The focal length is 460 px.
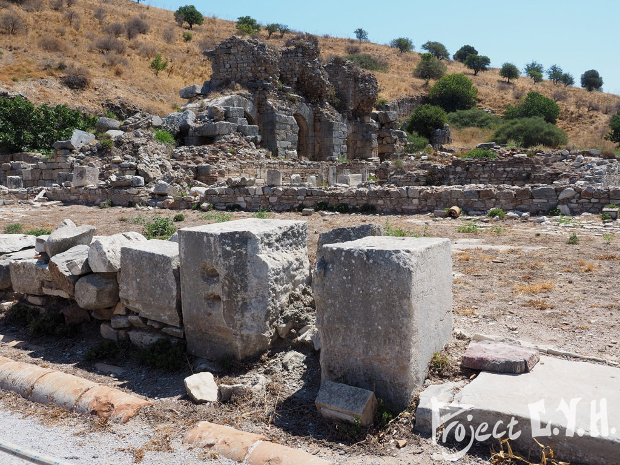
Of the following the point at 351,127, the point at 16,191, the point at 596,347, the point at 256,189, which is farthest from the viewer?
the point at 351,127

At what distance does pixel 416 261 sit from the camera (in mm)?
2918

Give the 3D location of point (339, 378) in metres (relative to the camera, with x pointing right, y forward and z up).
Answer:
(0.20, 3.17, -1.00)

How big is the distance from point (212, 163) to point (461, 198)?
360 inches

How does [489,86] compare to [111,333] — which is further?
[489,86]

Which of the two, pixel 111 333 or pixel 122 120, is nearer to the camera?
pixel 111 333

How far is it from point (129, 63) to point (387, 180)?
2510 centimetres

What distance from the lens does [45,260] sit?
16.7 feet

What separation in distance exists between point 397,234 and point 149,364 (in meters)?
4.79

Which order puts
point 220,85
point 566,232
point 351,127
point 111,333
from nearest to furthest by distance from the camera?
point 111,333 → point 566,232 → point 220,85 → point 351,127

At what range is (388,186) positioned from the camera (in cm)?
1401

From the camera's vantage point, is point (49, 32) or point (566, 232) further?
point (49, 32)

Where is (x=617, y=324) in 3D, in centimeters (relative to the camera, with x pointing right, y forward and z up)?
(276, 416, -82)

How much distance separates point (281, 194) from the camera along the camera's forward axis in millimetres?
12766

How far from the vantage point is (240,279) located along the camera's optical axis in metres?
3.66

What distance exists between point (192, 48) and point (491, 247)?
40.3 metres

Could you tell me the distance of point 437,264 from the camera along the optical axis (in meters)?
3.28

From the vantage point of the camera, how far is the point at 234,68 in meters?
21.5

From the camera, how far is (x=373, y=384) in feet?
10.0

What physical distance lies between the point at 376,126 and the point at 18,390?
87.0ft

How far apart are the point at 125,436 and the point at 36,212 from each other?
40.5 feet

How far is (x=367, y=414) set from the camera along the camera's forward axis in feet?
9.47

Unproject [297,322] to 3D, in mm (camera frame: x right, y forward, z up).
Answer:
(-110, 4129, -799)
